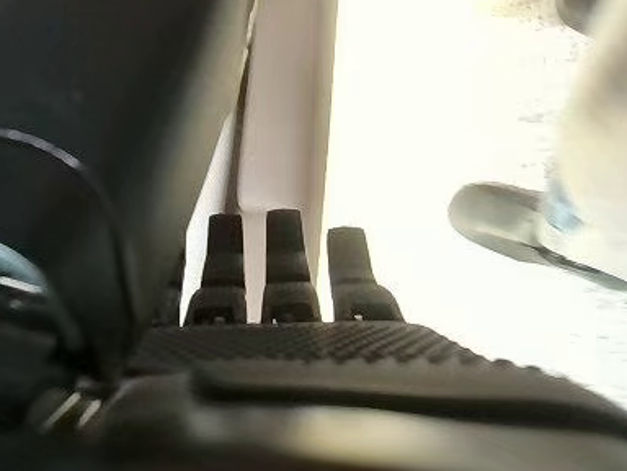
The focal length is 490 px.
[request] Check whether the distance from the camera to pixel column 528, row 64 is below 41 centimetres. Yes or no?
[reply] no
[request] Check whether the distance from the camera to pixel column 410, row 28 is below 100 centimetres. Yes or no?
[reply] yes
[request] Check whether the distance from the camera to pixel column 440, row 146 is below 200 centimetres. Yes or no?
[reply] yes
